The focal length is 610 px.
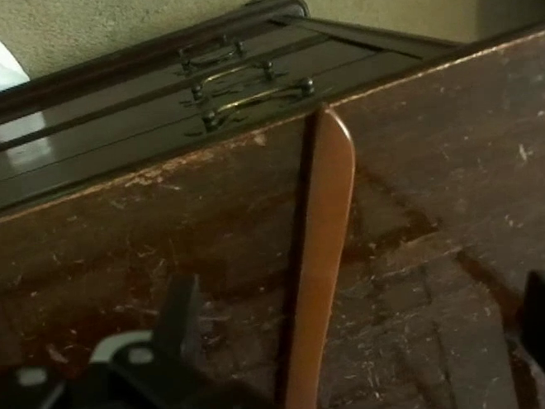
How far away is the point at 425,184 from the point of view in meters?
0.314

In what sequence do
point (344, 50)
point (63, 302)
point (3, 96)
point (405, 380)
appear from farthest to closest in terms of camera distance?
1. point (3, 96)
2. point (344, 50)
3. point (405, 380)
4. point (63, 302)

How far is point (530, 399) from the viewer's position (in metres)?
0.380

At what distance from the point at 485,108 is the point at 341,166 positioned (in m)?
0.079

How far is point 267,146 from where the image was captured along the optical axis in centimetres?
29.0

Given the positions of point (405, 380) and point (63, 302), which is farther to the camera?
point (405, 380)

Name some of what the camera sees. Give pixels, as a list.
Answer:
- slim reddish-brown wooden hanger (324, 246)

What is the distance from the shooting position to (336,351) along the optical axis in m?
0.340

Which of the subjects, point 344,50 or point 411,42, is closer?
point 411,42

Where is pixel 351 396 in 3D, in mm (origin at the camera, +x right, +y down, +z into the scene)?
(46, 112, 354)

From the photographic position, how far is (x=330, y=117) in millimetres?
285

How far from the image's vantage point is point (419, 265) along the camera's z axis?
13.03 inches

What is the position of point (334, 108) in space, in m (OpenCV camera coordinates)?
(0.029, -0.045, 0.289)

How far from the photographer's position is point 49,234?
0.938 feet

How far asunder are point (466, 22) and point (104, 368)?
1124 mm

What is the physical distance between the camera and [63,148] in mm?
474

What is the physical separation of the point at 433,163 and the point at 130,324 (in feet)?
0.576

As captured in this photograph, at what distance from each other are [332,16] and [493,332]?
81.2 centimetres
